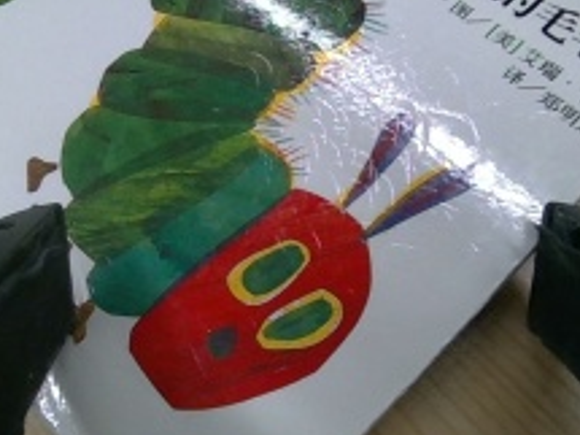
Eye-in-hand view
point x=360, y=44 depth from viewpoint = 113mm
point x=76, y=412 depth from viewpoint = 90mm
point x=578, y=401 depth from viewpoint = 102mm
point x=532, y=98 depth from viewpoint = 103mm
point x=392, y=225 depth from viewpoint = 97mm
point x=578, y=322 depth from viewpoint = 80mm
